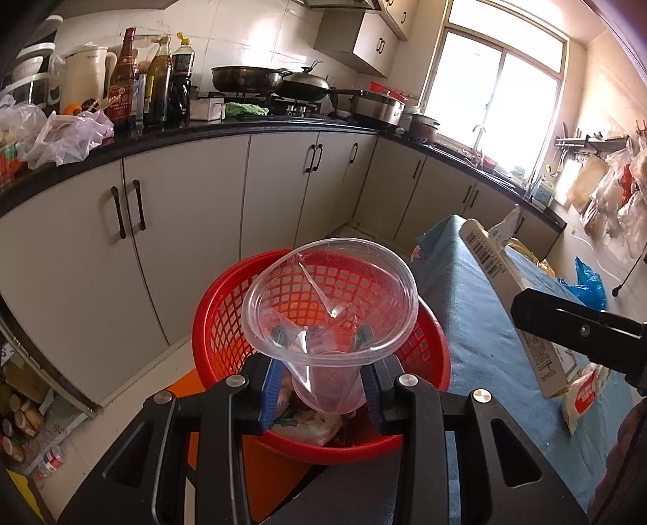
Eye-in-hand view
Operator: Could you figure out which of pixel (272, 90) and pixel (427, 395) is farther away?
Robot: pixel (272, 90)
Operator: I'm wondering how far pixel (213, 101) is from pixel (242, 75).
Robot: 12.0 inches
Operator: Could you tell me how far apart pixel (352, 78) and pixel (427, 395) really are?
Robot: 93.8 inches
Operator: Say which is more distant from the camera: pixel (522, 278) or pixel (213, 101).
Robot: pixel (213, 101)
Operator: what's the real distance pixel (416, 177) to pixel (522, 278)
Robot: 63.5 inches
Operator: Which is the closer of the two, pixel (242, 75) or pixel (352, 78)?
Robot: pixel (242, 75)
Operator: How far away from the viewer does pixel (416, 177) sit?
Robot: 58.7 inches
